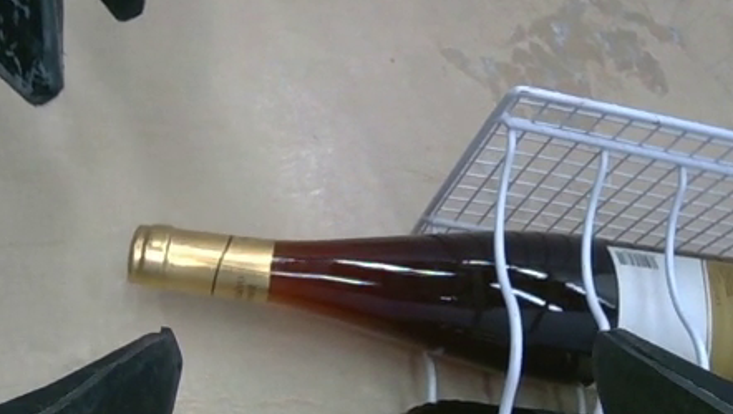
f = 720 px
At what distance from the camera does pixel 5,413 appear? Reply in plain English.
Seen from the camera, pixel 5,413 lies at a depth of 9.7 cm.
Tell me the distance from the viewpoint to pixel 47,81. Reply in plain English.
Looking through the camera, pixel 47,81 is about 24.0 cm away.
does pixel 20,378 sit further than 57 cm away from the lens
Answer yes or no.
no
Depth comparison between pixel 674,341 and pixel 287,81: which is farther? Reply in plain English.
Of pixel 674,341 and pixel 287,81, the more remote from the camera is pixel 287,81.
